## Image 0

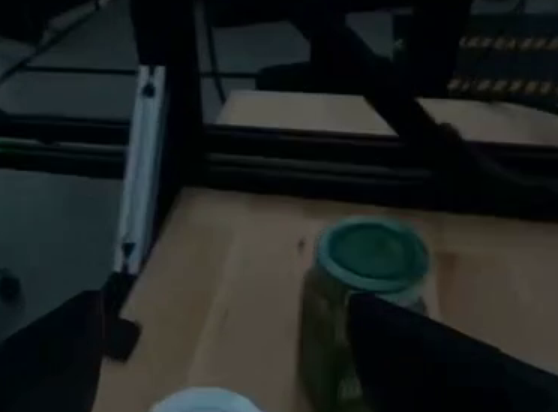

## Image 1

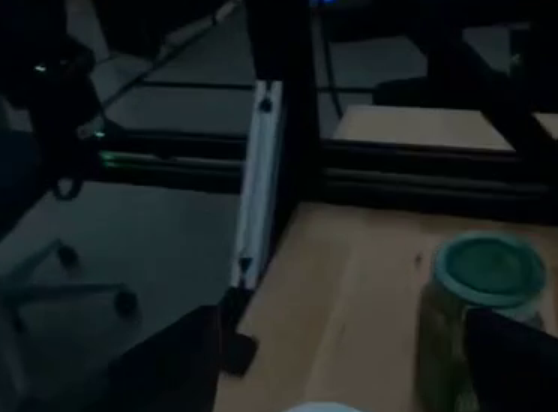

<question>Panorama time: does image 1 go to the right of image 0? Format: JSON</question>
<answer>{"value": "no"}</answer>
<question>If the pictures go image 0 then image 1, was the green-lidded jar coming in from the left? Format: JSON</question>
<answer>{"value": "yes"}</answer>
